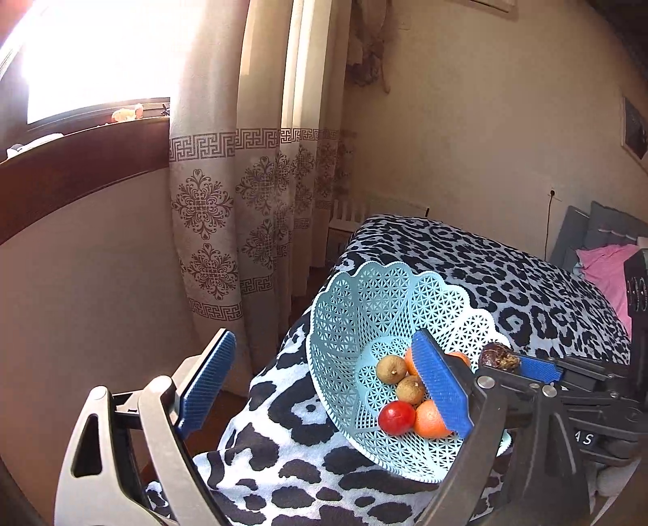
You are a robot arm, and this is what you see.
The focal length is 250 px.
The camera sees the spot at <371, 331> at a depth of 0.246 m.
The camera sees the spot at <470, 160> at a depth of 1.332 m.
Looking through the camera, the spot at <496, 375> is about 0.068 m away.
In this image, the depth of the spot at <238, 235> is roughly 0.592 m.
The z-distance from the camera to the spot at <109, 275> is 0.352 m.
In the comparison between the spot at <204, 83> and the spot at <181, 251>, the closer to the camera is the spot at <204, 83>.
